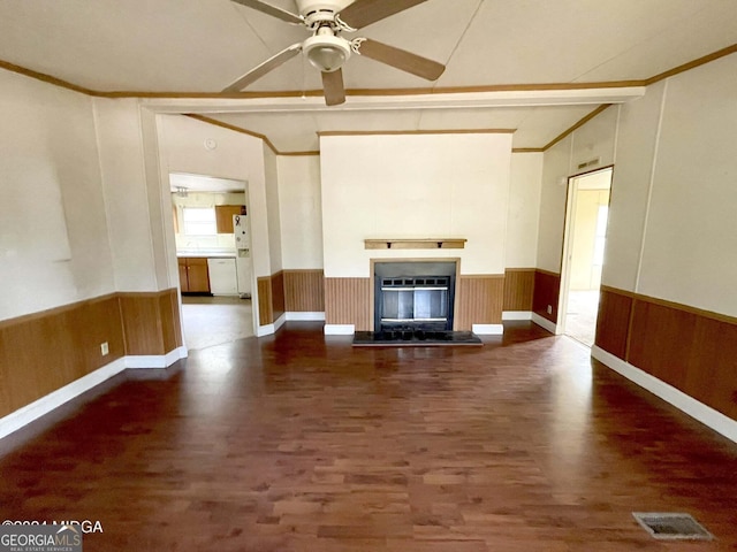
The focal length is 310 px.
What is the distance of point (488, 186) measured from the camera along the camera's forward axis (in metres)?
4.13

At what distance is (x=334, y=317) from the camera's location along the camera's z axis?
442cm

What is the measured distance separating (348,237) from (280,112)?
170 centimetres

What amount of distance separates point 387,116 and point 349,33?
1557 mm

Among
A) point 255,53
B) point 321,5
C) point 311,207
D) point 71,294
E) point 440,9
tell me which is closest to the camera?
point 321,5

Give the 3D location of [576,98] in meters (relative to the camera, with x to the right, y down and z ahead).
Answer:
(1.93, -1.65, 2.87)

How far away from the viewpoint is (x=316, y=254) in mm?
5062

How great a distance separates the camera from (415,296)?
14.2 ft

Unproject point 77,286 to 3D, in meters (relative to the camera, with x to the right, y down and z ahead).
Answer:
(-2.68, 0.10, 2.85)

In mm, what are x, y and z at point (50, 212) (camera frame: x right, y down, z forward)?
(-2662, -534, 2588)

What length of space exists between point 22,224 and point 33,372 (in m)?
1.17

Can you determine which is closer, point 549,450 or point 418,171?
point 549,450

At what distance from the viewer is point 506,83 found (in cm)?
280

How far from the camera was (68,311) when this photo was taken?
108 inches

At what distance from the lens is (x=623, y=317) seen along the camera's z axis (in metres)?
3.15

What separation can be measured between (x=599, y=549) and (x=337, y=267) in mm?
3524

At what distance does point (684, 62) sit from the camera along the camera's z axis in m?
2.47

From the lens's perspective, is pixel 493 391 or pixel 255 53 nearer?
pixel 255 53

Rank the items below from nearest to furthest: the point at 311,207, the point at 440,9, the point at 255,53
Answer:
the point at 440,9
the point at 255,53
the point at 311,207

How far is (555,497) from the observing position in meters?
1.72

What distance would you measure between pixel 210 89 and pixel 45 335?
2.53 m

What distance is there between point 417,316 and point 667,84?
3390mm
